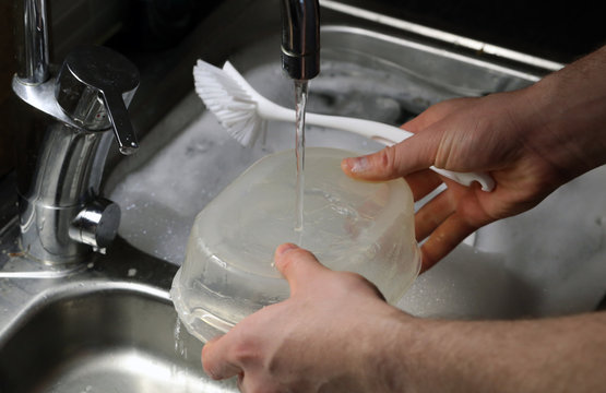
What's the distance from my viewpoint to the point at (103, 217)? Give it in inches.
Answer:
around 37.7 in
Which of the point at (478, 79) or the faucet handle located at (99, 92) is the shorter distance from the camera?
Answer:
the faucet handle located at (99, 92)
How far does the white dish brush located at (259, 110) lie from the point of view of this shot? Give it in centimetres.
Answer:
around 104.5 cm
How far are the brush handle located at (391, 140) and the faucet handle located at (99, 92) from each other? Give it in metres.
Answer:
around 0.256 m
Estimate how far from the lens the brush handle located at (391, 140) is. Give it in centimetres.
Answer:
around 98.5 cm
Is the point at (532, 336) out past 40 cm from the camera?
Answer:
yes
